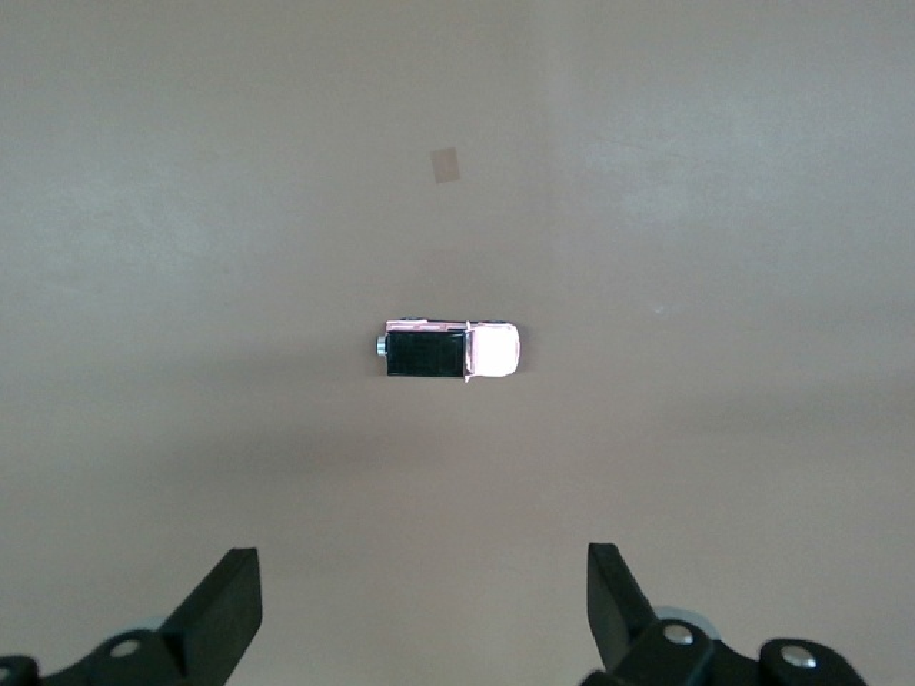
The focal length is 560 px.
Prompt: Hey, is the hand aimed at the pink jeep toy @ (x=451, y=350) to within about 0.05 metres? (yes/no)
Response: Yes.

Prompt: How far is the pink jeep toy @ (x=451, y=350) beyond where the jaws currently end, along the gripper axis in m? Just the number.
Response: 0.341

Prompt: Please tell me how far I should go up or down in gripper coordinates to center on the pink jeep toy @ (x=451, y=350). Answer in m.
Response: up: 0.031

